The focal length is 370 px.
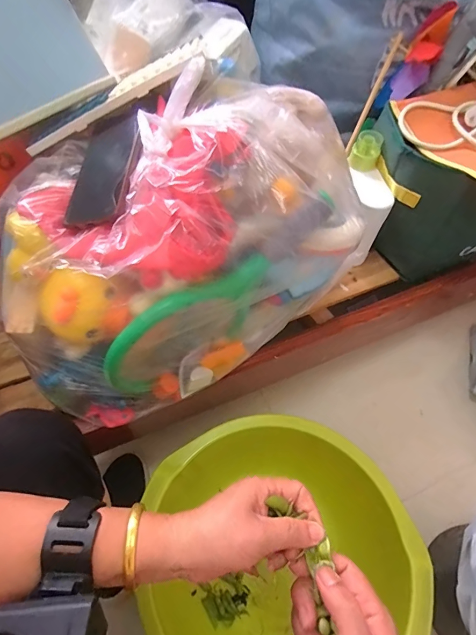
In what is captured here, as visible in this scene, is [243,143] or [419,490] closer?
[243,143]

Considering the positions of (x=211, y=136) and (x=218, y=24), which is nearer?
(x=211, y=136)

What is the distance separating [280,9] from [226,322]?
0.633m

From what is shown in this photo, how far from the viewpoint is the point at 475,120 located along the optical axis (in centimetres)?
65.0

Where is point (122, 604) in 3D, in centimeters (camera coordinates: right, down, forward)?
(-20.4, 50.9, 63.6)

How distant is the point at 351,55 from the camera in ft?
2.275

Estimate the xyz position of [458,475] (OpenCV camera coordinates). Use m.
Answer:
(0.451, 0.326, 0.771)

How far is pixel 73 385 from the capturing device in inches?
19.56

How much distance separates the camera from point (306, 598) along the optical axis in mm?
276

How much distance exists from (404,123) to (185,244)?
497mm

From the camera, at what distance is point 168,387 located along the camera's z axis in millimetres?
529

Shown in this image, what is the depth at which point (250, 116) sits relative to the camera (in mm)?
423

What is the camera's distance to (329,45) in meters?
0.673

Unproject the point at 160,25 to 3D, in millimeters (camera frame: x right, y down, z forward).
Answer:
(-145, -540, 715)

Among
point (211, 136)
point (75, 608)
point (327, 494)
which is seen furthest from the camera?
point (327, 494)

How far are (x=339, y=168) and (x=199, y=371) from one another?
32.9cm

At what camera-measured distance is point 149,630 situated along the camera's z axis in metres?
0.461

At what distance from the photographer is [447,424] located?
0.829 m

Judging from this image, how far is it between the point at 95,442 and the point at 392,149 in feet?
2.314

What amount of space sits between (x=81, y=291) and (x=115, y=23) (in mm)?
585

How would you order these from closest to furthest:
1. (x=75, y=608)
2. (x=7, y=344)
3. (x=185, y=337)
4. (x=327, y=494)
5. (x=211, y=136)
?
(x=75, y=608), (x=211, y=136), (x=185, y=337), (x=7, y=344), (x=327, y=494)

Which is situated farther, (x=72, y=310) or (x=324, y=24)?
(x=324, y=24)

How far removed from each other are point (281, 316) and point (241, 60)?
21.24 inches
